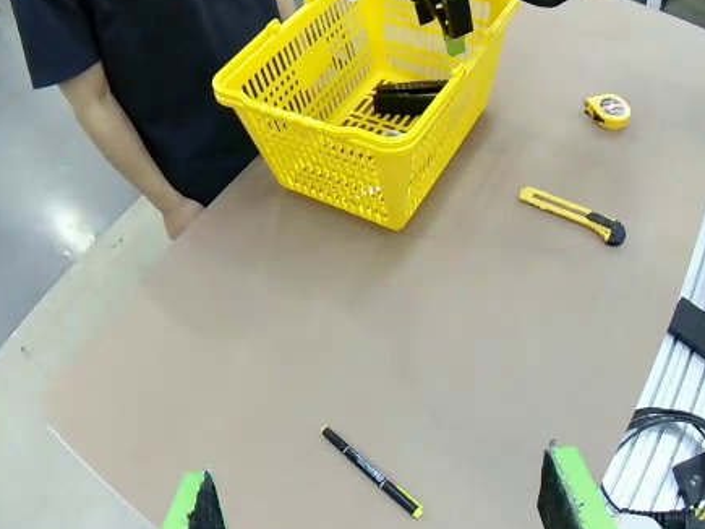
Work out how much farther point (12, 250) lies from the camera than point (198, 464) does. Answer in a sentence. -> It's 145.2 cm farther away.
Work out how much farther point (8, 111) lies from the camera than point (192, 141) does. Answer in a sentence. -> It's 170.0 cm farther away.
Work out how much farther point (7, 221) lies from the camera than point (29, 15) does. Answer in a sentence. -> It's 147.1 cm farther away.
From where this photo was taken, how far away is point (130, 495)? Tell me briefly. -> About 57.1 cm from the camera.
